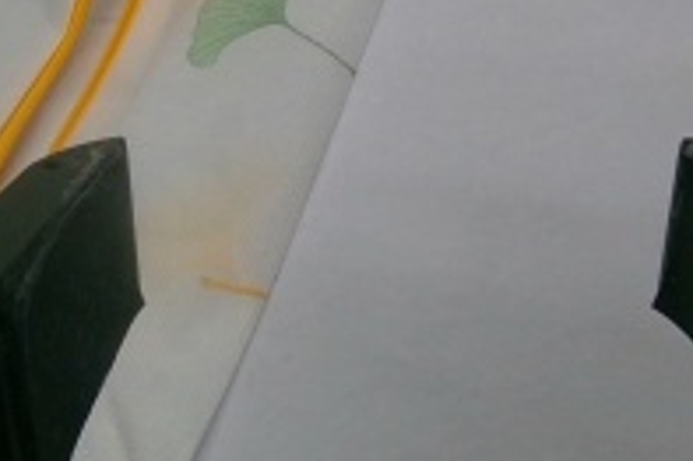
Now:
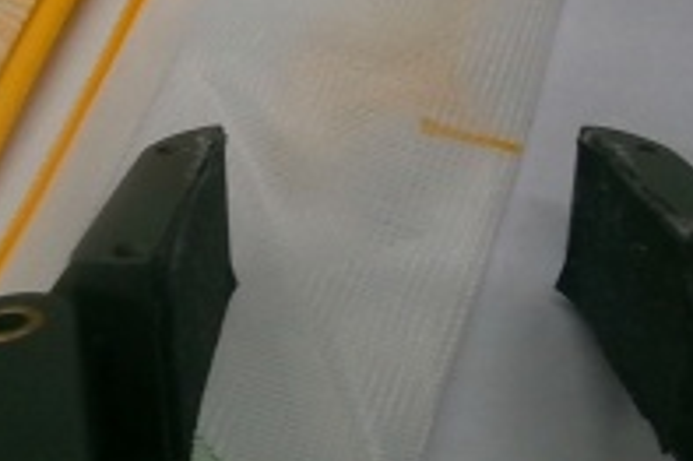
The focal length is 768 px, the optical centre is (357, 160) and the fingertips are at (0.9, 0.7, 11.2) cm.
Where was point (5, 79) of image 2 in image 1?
out of view
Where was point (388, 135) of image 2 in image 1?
[177, 289]
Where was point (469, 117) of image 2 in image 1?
[235, 276]
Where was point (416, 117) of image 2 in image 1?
[198, 277]
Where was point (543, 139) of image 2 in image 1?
[286, 290]
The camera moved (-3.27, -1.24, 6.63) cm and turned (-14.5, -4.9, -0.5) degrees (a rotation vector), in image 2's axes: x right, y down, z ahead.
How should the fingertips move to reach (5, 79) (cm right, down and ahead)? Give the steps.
In image 1: out of view, so can't triangulate
Estimated depth ≈ 15.3 cm
Right of the camera = (x − centre x) × depth / focal length = (5 − 357) × 15.3 / 768 = -7.0 cm
Down from the camera = (y − centre y) × depth / focal length = (79 − 160) × 15.3 / 768 = -1.6 cm
Offset = (right, down, depth) − fingertips = (-7.0, -1.6, 15.3) − (0.9, 0.7, 11.2) = (-7.9, -2.3, 4.1) cm
Would closing now pinch that exact spot? no
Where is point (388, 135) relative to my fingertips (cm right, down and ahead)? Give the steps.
In image 1: (177, 289)
Lens distortion: small
Corrected for the turn = (177, 289) rotated by (14.5, 4.9, 0.5) degrees = (247, 91)
Disparity in x = 247 − 388 = -141 px
Pixels from centre = 247 − 357 = -110 px
Depth = (focal length × move right − pixels from centre × move ahead) / disparity = (768 × (-3.27) − (-110) × 6.63) / (-141) = (-2511.36 − (-729.3)) / (-141) = -1782.06 / (-141) = 12.6 cm
Right of the camera = (x − centre x) × depth / focal length = (388 − 357) × 12.6 / 768 = 0.5 cm
Down from the camera = (y − centre y) × depth / focal length = (135 − 160) × 12.6 / 768 = -0.4 cm
Offset = (right, down, depth) − fingertips = (0.5, -0.4, 12.6) − (0.9, 0.7, 11.2) = (-0.4, -1.1, 1.4) cm
Would closing now pinch that exact spot? no
